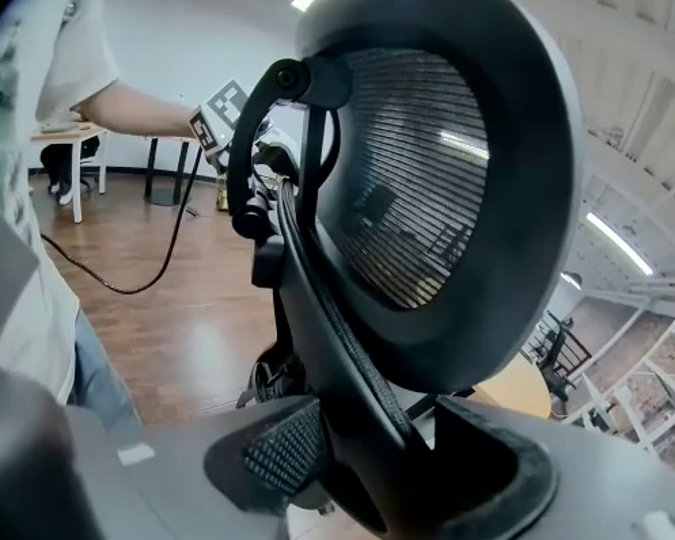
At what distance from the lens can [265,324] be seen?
1.386 m

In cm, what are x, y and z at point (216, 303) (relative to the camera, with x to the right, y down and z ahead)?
(-85.0, 21.2, 136.6)

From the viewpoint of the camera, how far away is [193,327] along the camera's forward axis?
1.156 m

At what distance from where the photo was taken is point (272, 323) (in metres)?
1.416

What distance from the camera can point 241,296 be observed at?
150.5 cm

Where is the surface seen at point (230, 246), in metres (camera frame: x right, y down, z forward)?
(-1.028, -0.238, 1.928)

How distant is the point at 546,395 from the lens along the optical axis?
24.27 inches

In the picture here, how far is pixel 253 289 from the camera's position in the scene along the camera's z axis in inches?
63.60

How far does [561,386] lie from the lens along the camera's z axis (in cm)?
125.2

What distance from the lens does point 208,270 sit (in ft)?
5.158

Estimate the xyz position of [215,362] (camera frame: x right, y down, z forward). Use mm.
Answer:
(-710, 498, 1039)

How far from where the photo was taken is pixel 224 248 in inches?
73.32
